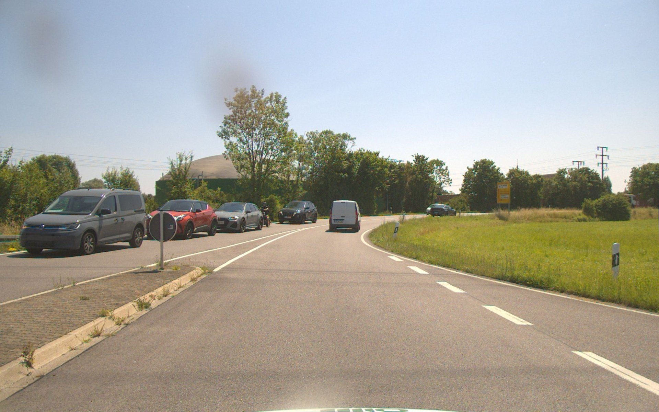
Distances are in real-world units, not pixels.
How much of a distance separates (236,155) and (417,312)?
133 ft

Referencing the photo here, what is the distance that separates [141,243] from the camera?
60.1 feet

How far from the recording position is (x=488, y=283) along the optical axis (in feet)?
39.5

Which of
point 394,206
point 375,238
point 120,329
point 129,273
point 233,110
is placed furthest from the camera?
point 394,206

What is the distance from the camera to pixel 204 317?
7607 mm

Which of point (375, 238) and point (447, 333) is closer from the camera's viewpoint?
point (447, 333)

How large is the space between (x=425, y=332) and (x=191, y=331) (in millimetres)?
2891

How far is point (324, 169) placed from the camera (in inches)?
2333

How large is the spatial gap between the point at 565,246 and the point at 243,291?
71.7ft

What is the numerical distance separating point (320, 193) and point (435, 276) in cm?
4690

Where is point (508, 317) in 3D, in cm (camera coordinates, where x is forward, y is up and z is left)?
(813, -160, -255)

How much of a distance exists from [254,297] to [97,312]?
2590mm

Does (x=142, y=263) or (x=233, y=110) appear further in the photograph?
(x=233, y=110)

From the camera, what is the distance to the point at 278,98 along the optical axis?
4653 centimetres

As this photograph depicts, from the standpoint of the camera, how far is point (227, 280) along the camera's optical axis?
11.0 meters

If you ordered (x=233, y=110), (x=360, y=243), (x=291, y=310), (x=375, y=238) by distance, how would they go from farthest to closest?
(x=233, y=110), (x=375, y=238), (x=360, y=243), (x=291, y=310)

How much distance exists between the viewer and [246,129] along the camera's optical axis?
4382 cm

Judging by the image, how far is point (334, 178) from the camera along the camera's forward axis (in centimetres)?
5950

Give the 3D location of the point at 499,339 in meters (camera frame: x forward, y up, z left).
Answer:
(6.53, -1.53, -1.95)

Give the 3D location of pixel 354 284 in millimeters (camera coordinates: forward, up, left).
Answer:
(11274, -1588, -403)

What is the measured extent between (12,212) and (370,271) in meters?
22.6

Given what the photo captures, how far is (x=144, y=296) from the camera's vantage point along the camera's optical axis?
857cm

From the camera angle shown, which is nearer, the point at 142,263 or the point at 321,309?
the point at 321,309
